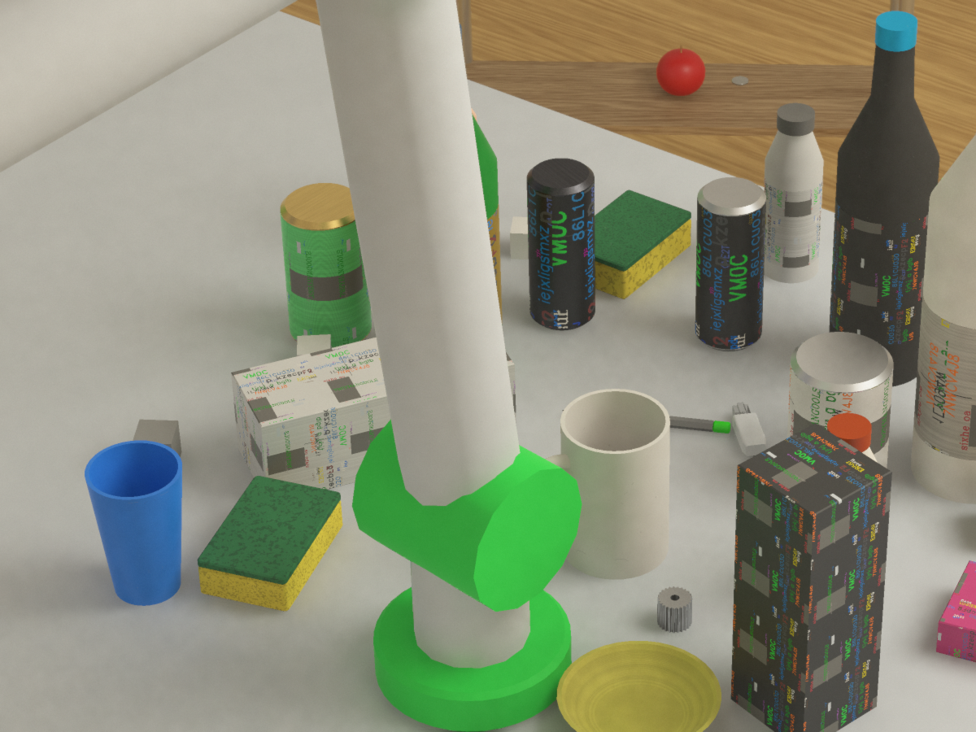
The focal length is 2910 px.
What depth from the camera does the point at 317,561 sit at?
2.091 metres

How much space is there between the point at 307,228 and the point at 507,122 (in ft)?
1.322

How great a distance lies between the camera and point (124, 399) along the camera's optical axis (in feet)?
7.441

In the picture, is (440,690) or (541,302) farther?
(541,302)

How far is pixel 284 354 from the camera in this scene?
2313 mm

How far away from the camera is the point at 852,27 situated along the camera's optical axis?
461.5 centimetres

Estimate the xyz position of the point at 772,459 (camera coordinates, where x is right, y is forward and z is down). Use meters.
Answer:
(0.181, 1.853, 0.059)

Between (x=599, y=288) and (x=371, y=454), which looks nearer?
(x=371, y=454)

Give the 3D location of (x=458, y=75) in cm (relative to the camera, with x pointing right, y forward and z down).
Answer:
(-1.7, 167.5, -16.8)

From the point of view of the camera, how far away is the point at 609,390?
206.8 centimetres

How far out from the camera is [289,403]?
84.04 inches

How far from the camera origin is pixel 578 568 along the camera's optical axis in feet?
6.829

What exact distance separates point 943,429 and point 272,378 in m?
0.495

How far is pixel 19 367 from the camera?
2308mm

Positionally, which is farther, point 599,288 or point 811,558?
point 599,288

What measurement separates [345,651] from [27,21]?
0.674 m

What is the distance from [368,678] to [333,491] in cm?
17.5
